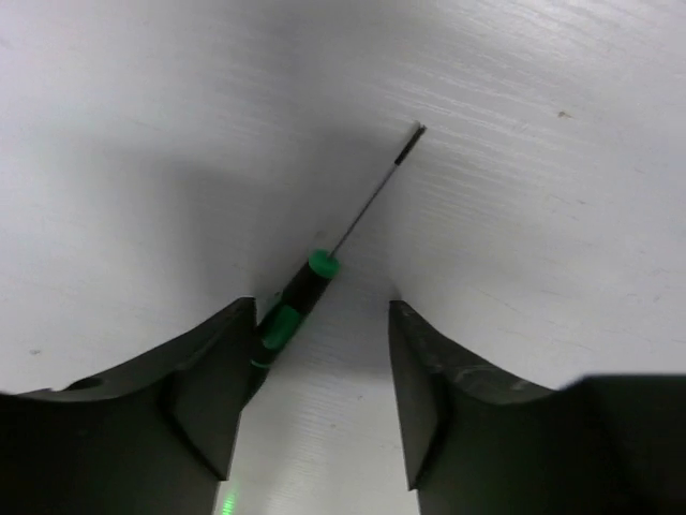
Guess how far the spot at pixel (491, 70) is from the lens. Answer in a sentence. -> Seen from the camera, the spot at pixel (491, 70) lies at a depth of 102 millimetres.
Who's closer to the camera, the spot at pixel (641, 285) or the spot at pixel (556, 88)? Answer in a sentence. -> Between the spot at pixel (641, 285) and the spot at pixel (556, 88), the lens is nearest to the spot at pixel (556, 88).
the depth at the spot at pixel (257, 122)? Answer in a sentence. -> In this image, the depth of the spot at pixel (257, 122) is roughly 115 millimetres.
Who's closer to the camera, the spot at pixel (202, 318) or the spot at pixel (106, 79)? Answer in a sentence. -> Between the spot at pixel (202, 318) and the spot at pixel (106, 79), the one closer to the camera is the spot at pixel (106, 79).
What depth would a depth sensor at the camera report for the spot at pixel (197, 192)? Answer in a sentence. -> In camera coordinates, the spot at pixel (197, 192) has a depth of 129 millimetres.
